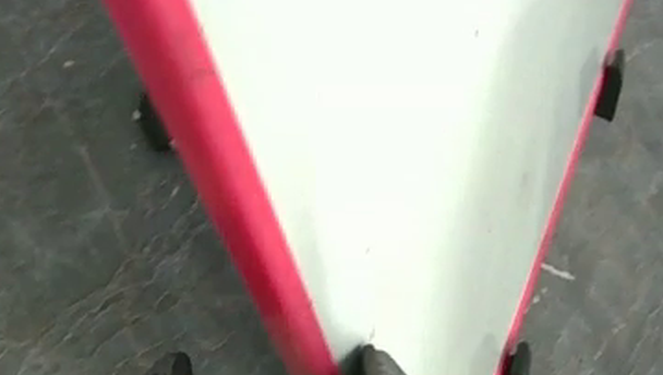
[request] Is the surface at 608,254 at less than 23 centimetres from the camera? Return JSON.
[reply] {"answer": false}
[request] Is the surface at 449,350 at less than 40 centimetres from the camera? Return JSON.
[reply] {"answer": true}
[request] Is the surface at 590,270 at less than 20 centimetres from the camera? Return JSON.
[reply] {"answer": false}
[request] Is the surface at 425,47 at less than 30 centimetres from the camera? Return JSON.
[reply] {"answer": true}
[request] Is the surface at 473,95 at less than 8.3 centimetres from the camera? Return JSON.
[reply] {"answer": false}
[request] Is the surface at 231,36 at less than 5 centimetres from the camera? Return JSON.
[reply] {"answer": false}
